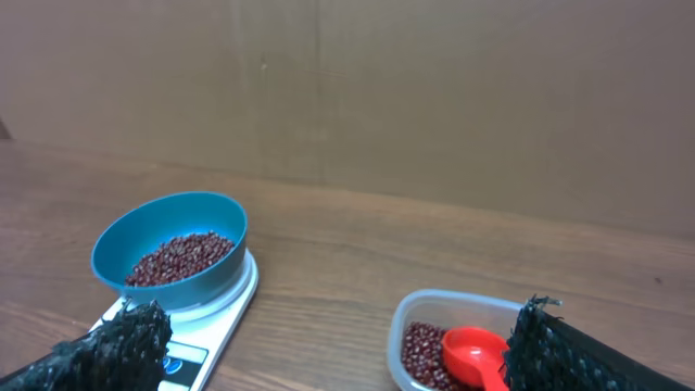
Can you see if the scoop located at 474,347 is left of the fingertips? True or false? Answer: false
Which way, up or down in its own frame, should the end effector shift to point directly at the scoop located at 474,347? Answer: down
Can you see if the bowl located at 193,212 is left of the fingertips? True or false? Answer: true
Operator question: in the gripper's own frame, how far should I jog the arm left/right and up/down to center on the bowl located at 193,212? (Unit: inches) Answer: left 8.2 in, down 6.0 in
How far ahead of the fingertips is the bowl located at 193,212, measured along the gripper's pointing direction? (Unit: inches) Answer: 14.0 in
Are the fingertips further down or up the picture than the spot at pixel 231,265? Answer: down
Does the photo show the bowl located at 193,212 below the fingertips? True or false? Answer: false
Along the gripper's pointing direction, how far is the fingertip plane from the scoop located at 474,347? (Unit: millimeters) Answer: 197 mm
